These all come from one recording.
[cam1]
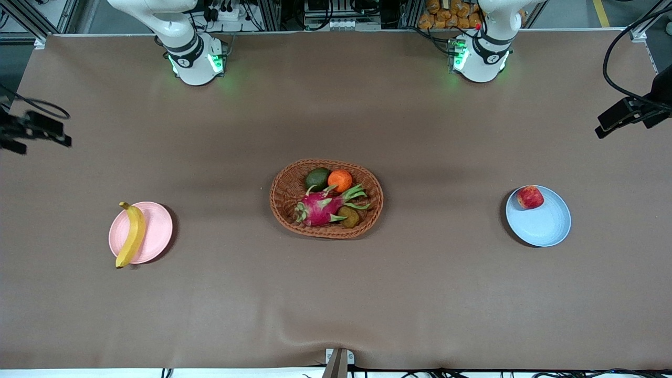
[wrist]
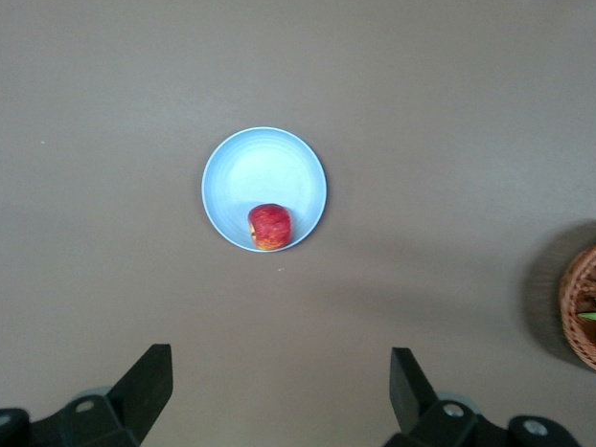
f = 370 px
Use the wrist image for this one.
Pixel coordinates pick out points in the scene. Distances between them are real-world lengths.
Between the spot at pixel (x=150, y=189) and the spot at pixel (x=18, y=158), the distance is 23.5 cm.
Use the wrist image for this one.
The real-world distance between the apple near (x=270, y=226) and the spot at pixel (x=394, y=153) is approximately 23.5 cm.
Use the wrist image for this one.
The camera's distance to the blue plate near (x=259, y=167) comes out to 61.3 cm.
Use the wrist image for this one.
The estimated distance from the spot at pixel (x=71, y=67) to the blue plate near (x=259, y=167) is 35.2 cm.
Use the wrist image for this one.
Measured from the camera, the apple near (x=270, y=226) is 55.3 cm away.
